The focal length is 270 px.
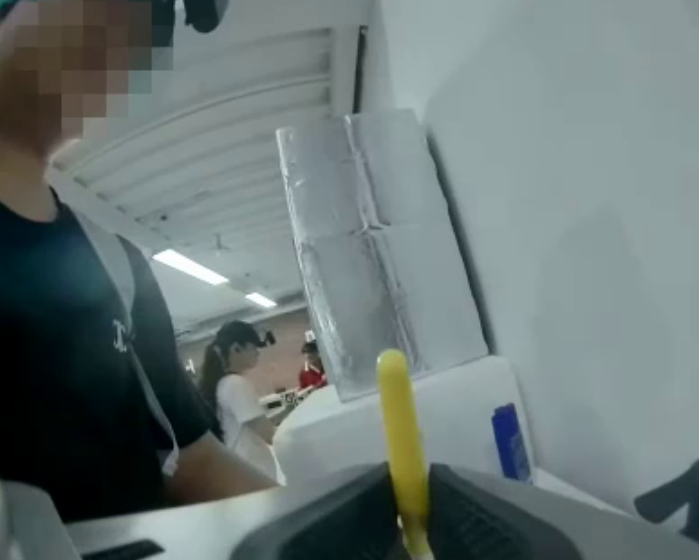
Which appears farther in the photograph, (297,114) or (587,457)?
(297,114)

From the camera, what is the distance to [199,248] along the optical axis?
127.04 inches

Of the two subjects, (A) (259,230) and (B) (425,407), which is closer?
(B) (425,407)

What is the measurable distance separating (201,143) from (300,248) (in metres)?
1.797

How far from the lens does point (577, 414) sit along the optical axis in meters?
0.301

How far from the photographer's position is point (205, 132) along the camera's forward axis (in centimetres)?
178.2

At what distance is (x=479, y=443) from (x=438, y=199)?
1.841 feet

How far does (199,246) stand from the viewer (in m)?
3.201

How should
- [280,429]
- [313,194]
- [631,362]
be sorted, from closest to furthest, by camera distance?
[631,362]
[280,429]
[313,194]

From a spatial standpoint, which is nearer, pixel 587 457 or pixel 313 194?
pixel 587 457

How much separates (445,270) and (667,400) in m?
0.486

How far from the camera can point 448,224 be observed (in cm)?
62.2

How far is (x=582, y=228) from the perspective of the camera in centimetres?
28.2

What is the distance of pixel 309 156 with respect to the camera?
0.673 metres

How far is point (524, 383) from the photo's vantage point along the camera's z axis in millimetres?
439

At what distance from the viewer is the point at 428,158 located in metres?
0.668

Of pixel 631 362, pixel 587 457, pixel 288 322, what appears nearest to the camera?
pixel 631 362

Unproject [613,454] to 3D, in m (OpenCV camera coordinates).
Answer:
(0.372, 0.240, 0.220)

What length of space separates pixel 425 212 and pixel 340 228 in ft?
0.656

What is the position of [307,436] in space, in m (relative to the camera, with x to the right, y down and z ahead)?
(-0.087, 0.277, 0.452)

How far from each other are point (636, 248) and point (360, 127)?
66.5 cm

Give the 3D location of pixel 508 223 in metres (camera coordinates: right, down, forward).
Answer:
(0.280, -0.114, 0.444)

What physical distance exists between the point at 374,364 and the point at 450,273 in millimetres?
266
